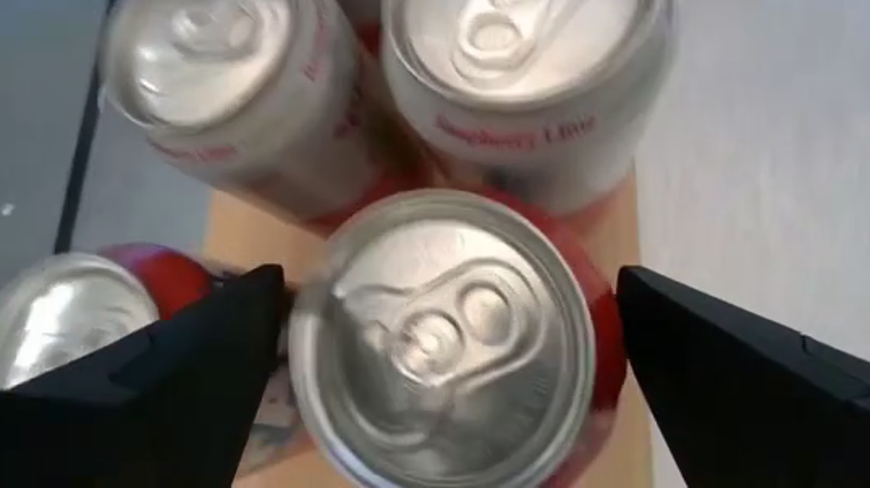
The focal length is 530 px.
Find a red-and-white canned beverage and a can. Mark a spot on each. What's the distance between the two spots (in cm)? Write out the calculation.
Red-and-white canned beverage: pixel (236, 68), depth ~ 12.3 cm
Can: pixel (460, 356), depth ~ 9.0 cm
Difference across the image ~ 7.5 cm
Depth difference = 12.3 - 9.0 = 3.3 cm
Straight-line distance = sqrt(difference across the image**2 + depth difference**2) = sqrt(7.5**2 + 3.3**2) = 8.2 cm
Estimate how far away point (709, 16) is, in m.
0.355
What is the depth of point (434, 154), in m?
0.131
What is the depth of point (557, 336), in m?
0.087
